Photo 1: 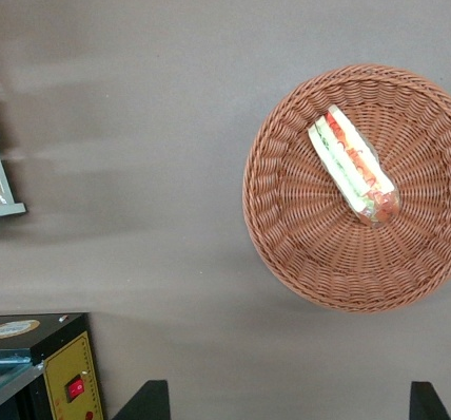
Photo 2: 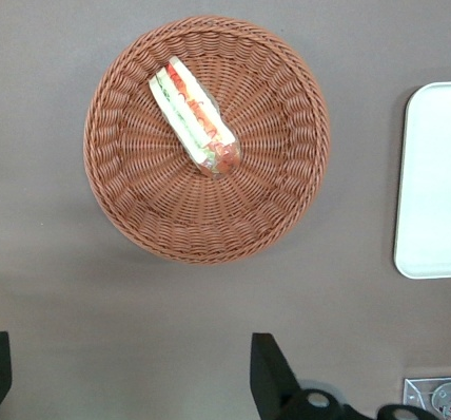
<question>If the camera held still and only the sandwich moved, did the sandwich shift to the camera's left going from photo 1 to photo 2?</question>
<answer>Yes</answer>
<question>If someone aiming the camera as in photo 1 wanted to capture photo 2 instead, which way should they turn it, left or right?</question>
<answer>Right</answer>
